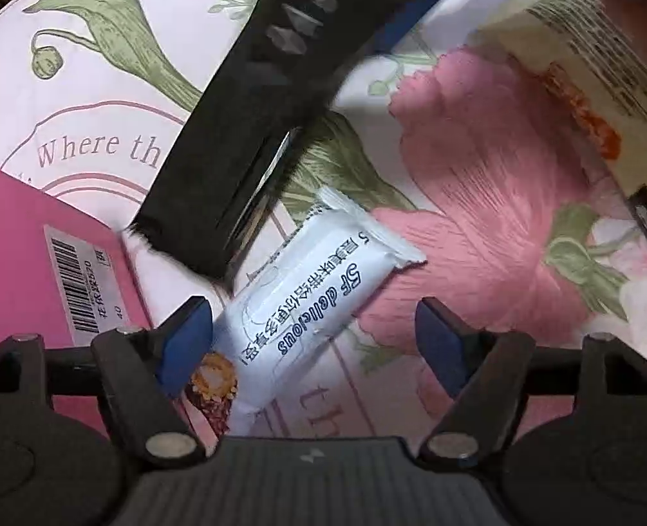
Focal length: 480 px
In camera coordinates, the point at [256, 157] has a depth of 18 cm.
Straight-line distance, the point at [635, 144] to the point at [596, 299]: 6 cm.
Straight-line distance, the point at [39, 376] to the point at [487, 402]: 8 cm.
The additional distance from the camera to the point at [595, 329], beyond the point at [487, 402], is 7 cm.
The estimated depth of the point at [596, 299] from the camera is 15 cm.
